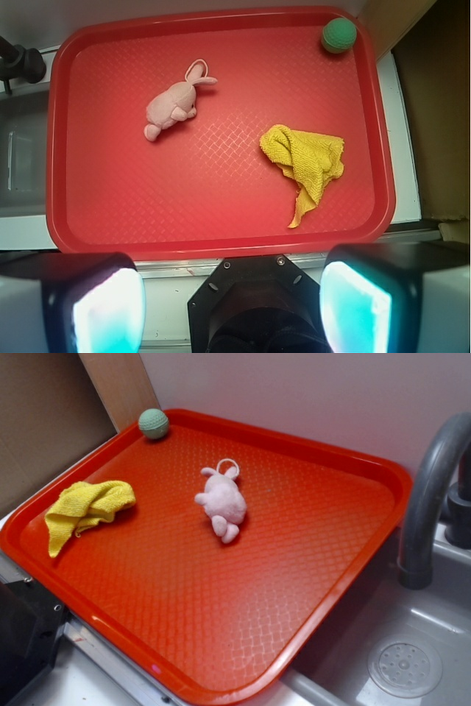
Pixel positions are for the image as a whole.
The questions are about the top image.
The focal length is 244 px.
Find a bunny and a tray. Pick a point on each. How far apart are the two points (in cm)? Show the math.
Bunny: at (173, 107), depth ≈ 29.5 cm
Tray: at (184, 199), depth ≈ 31.1 cm
Difference across the image ≈ 11.4 cm
Depth difference = 31.1 - 29.5 = 1.6 cm
Straight-line distance = sqrt(difference across the image^2 + depth difference^2) = sqrt(11.4^2 + 1.6^2) = 11.5 cm
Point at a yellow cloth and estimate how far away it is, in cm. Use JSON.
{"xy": [305, 166], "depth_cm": 28.4}
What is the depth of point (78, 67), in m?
0.332
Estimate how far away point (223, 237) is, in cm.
30.5
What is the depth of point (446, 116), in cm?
25.6
